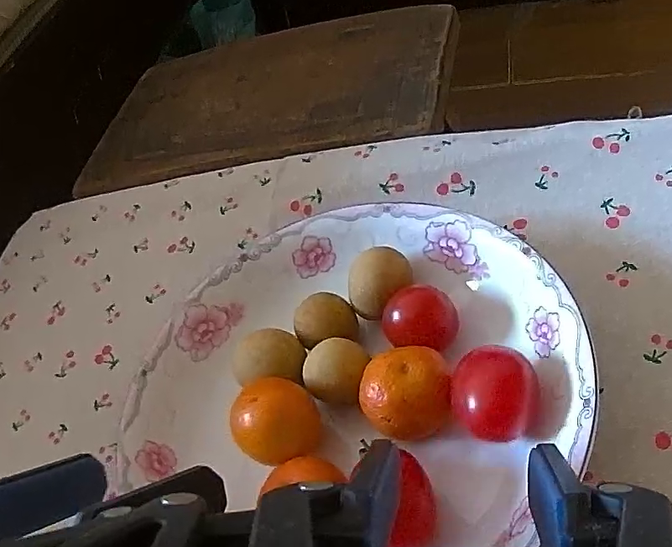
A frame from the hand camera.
<question>What's the z-distance of the point at (x=262, y=68) from the camera, in centimetres?</question>
<answer>roughly 44.5 centimeters</answer>
<question>How much further from the lens than the point at (x=241, y=290) is the point at (x=200, y=187), in centimetres?</question>
<answer>roughly 10.1 centimeters</answer>
<question>The point at (x=565, y=176) vs the point at (x=385, y=498): is the first one nearer the camera?</question>
<answer>no</answer>
<question>What's the depth to the point at (x=529, y=306), in centimetres?</question>
<answer>roughly 22.0 centimeters</answer>
<question>How far away from the viewer does the point at (x=251, y=390) sit, in centimetres?</question>
<answer>roughly 22.7 centimeters</answer>
<question>Please compute the straight-line distance between the point at (x=251, y=390) and the point at (x=200, y=187). [centimetres]</question>
<answer>roughly 18.8 centimeters</answer>
